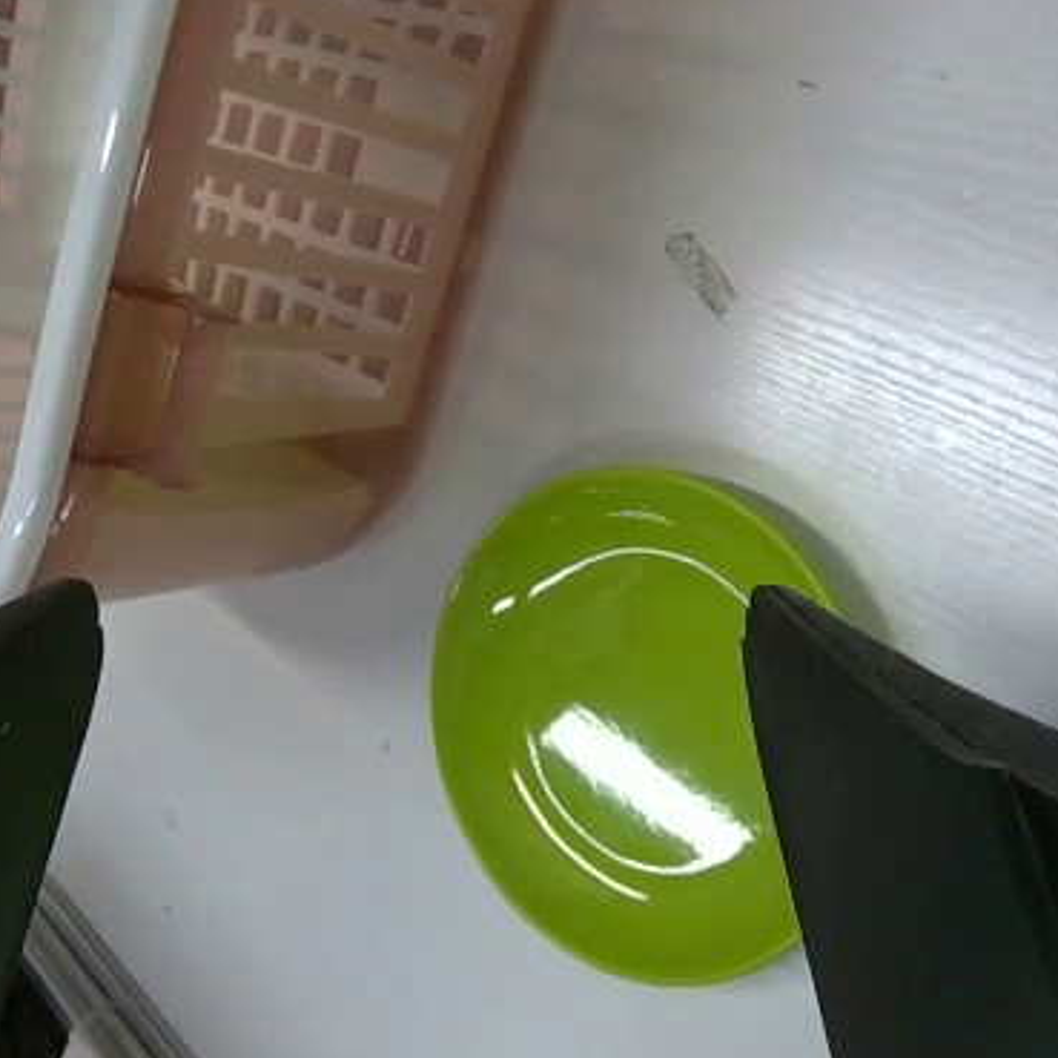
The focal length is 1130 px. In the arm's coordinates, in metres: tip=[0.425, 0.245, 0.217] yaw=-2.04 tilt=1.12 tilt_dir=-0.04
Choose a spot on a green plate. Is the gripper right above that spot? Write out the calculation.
Green plate: at (597, 758)
Going straight down, the gripper lands at: (921, 589)
Error right in the image ≈ -0.099 m
Error up in the image ≈ -0.053 m
Image right, in the arm's axes = (cos(yaw), sin(yaw)) = (cos(-2.04), sin(-2.04)) = (-0.452, -0.892)
Image up, in the arm's axes = (-sin(yaw), cos(yaw)) = (0.892, -0.452)
Move = error right · image right + error up · image up = -0.099 · (-0.452, -0.892) + (-0.053) · (0.892, -0.452) = (-0.003, 0.112) m
New position = tip + move = (0.425, 0.245) + (-0.003, 0.112) = (0.422, 0.357) m
Distance to move = √((-0.003)² + 0.112²) = 0.112 m
Lined up (within 0.02 m)? 0.112 ≥ 0.02, so no
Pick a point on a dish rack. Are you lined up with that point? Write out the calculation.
Dish rack: at (75, 270)
Going straight down, the gripper lands at: (921, 589)
Error right in the image ≈ -0.130 m
Error up in the image ≈ 0.072 m
Image right, in the arm's axes = (cos(yaw), sin(yaw)) = (cos(-2.04), sin(-2.04)) = (-0.452, -0.892)
Image up, in the arm's axes = (-sin(yaw), cos(yaw)) = (0.892, -0.452)
Move = error right · image right + error up · image up = -0.130 · (-0.452, -0.892) + 0.072 · (0.892, -0.452) = (0.123, 0.083) m
New position = tip + move = (0.425, 0.245) + (0.123, 0.083) = (0.548, 0.328) m
Distance to move = √(0.123² + 0.083²) = 0.148 m
Lined up (within 0.02 m)? 0.148 ≥ 0.02, so no
